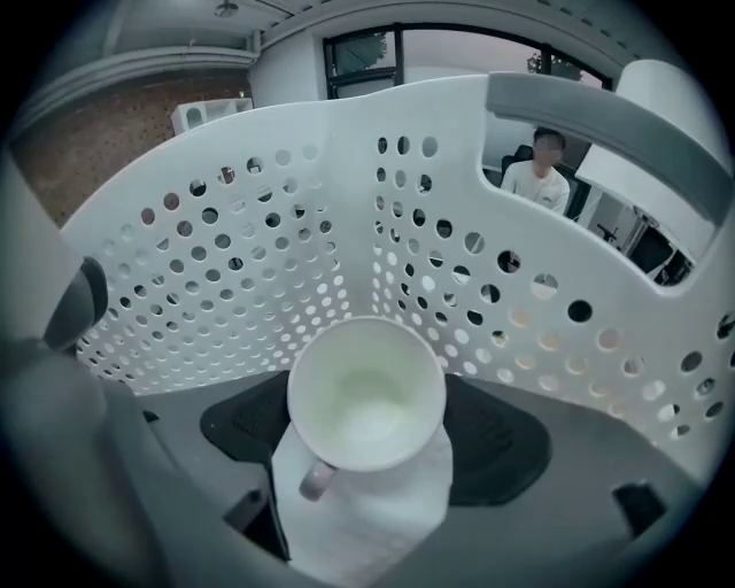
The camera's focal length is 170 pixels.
Q: distance camera pixel 490,153
A: Around 147 centimetres.
Q: distance from camera to pixel 495,175?
A: 162 centimetres.
Q: In three-dimensional space, how far apart are pixel 490,153 and pixel 495,175?
A: 27 centimetres or so.
